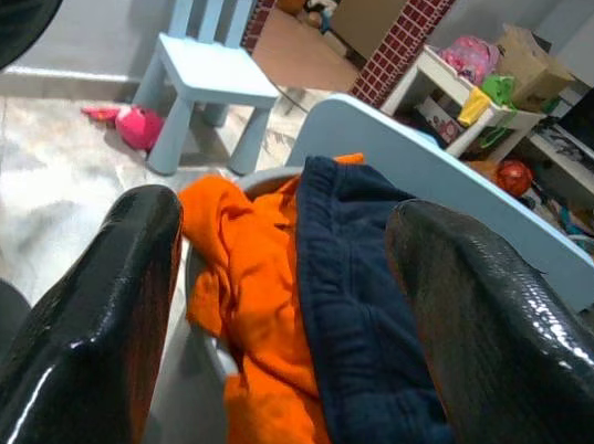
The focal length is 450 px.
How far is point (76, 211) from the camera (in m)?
1.06
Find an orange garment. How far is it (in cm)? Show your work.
Pixel: (246, 295)
Endpoints: (195, 323), (299, 310)
Span in pixels = √((299 - 195)² + (323 - 310)²) = 105 px
True span ≈ 7.0 cm
Distance = focal length × true span / span in pixels = 450 × 7.0 / 105 = 30.0 cm
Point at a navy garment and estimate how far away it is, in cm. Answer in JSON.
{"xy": [381, 402], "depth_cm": 24.6}
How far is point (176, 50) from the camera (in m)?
1.23
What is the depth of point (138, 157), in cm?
127.5
